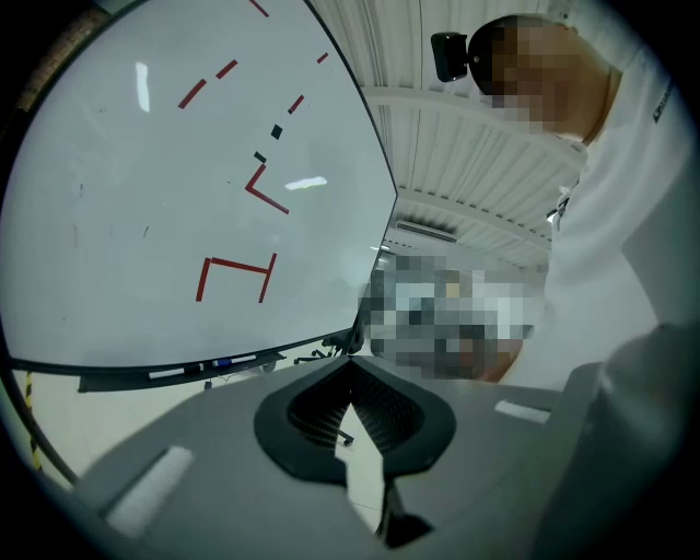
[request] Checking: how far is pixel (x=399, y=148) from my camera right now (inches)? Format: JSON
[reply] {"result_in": 73.9}
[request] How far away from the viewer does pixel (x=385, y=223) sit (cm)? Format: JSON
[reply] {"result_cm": 95.4}
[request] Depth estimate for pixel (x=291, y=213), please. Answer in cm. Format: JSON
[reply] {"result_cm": 36.6}
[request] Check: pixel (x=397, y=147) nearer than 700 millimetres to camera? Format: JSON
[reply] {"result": false}
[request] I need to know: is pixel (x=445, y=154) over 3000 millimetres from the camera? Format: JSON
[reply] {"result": false}
